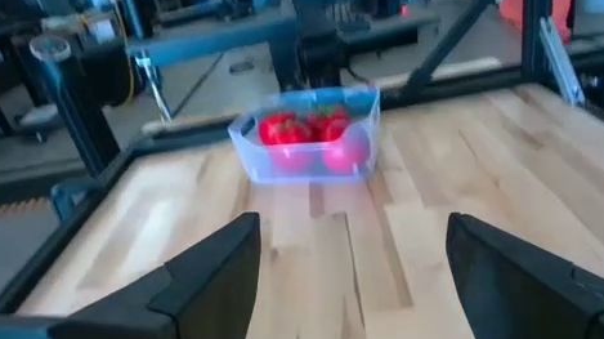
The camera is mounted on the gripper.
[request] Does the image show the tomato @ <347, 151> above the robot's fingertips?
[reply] Yes
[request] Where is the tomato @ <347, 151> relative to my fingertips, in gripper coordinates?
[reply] Right: 1.0 inches, then down: 4.6 inches, then forward: 15.8 inches
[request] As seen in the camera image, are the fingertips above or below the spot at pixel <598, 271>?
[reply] Above
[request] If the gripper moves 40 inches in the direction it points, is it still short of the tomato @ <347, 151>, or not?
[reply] No
